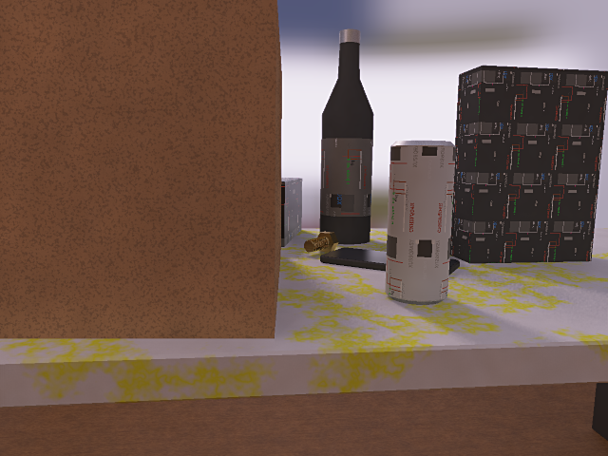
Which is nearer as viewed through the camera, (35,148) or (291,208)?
(35,148)

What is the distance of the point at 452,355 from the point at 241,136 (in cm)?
19.3

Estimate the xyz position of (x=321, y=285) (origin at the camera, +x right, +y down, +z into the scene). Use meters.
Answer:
(0.017, 0.055, 0.454)

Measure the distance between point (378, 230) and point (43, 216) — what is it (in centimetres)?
61.2

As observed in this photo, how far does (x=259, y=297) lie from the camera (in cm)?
31.1

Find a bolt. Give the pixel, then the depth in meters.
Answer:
[322, 242], 0.608 meters

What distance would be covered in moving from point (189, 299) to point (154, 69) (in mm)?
144

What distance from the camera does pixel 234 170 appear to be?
299 mm

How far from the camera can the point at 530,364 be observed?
0.314 meters

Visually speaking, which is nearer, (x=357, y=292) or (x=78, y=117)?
(x=78, y=117)

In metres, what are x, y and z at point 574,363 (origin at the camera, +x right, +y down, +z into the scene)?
(0.179, 0.090, 0.318)

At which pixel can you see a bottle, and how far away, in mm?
(347, 150), 668 mm

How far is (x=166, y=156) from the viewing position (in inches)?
11.69

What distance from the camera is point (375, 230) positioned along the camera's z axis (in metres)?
0.836

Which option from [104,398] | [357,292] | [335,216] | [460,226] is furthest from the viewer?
[335,216]

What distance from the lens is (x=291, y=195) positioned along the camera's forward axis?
700 mm

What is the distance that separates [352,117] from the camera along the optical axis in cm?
66.2

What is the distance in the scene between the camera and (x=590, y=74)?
0.553 metres

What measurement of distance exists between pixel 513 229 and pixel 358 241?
210mm
